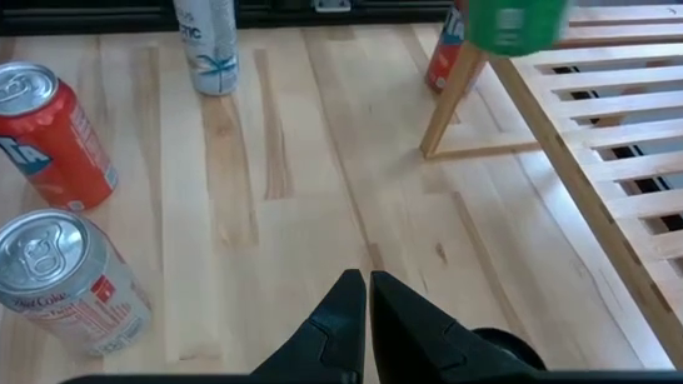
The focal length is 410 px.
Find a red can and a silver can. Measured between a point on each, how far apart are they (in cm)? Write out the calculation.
Red can: pixel (452, 36), depth ≈ 46.9 cm
Silver can: pixel (207, 20), depth ≈ 39.5 cm
Gap in the image plane ≈ 26.2 cm
Depth gap = 46.9 - 39.5 = 7.4 cm
Total distance = sqrt(gap in the image plane^2 + depth gap^2) = sqrt(26.2^2 + 7.4^2) = 27.2 cm
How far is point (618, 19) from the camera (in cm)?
35.1
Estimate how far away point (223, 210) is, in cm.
40.0
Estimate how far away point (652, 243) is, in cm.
23.0
